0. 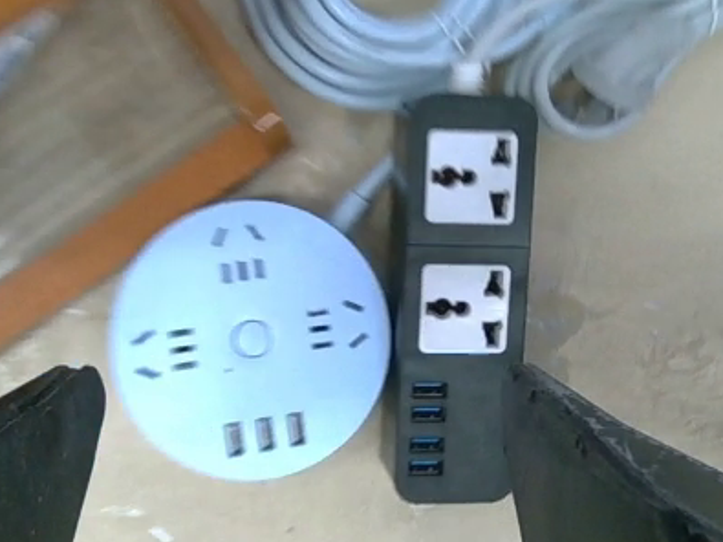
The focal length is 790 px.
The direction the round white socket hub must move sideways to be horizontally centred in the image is right.
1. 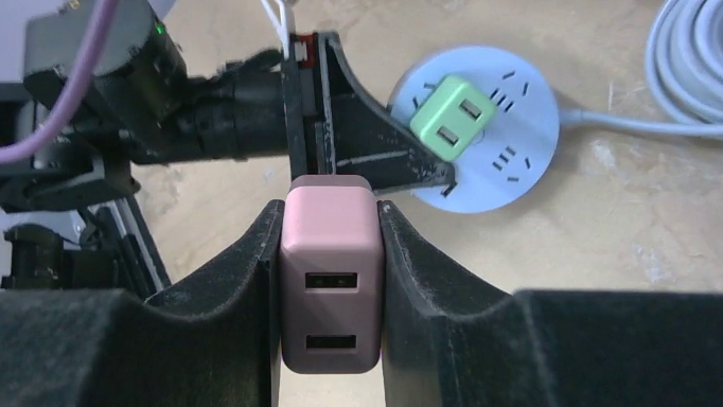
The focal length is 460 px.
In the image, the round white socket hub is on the right.
